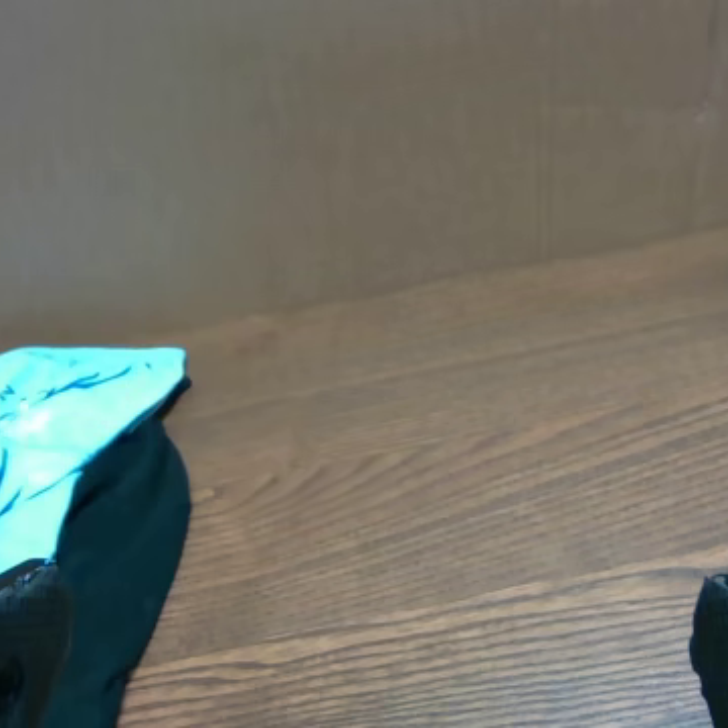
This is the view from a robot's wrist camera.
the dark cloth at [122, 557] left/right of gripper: left
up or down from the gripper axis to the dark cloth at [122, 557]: down
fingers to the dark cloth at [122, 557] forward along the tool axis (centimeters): 19.8
